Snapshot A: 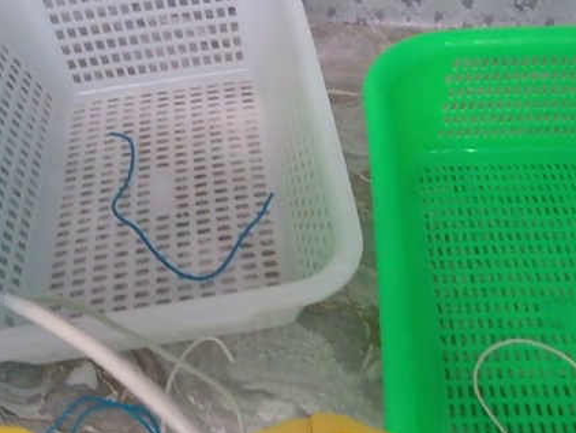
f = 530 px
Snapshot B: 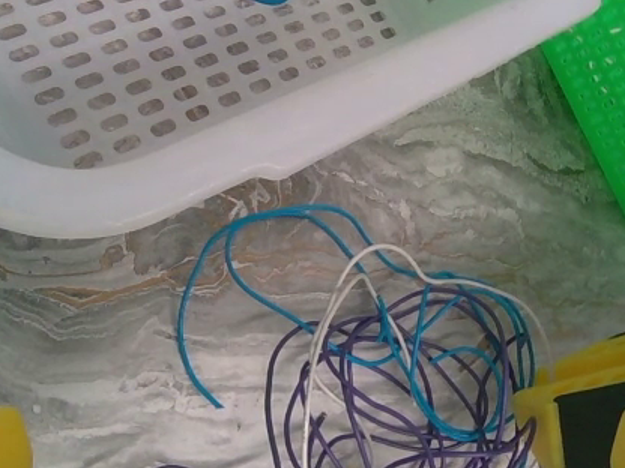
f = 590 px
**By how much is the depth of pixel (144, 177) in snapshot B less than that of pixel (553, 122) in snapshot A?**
30.7 cm

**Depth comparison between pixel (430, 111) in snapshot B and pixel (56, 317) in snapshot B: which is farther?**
pixel (430, 111) in snapshot B

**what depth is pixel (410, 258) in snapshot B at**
26.2 cm

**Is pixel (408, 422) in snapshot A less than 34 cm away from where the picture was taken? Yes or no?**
yes

